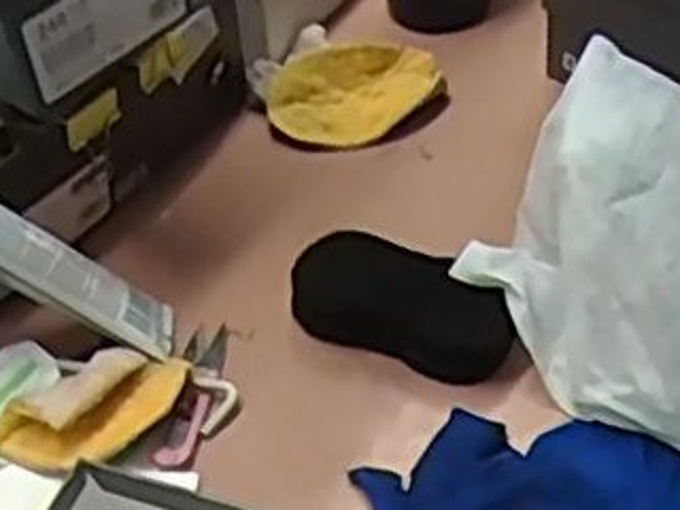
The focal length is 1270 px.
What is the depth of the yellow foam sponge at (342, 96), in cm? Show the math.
Edges: (264, 104), (444, 87)
Real span ≈ 12.2 cm
Apparent span = √((444 - 264)² + (104 - 87)²) = 181 px
Depth = focal length × real span / apparent span = 1270 × 12.2 / 181 = 85.6 cm
